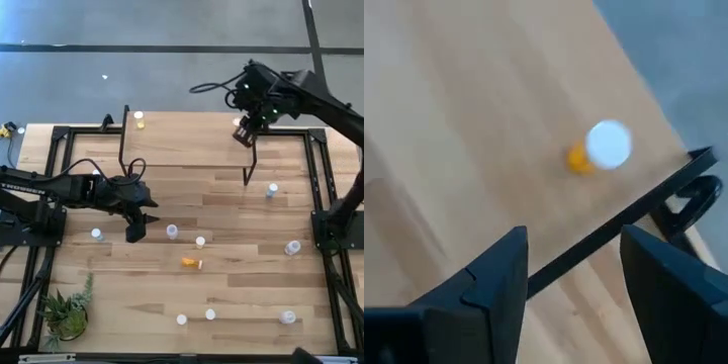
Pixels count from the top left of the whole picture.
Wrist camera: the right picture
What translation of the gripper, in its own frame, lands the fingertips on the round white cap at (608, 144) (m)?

right by 0.023 meters; up by 0.011 meters; forward by 0.086 meters

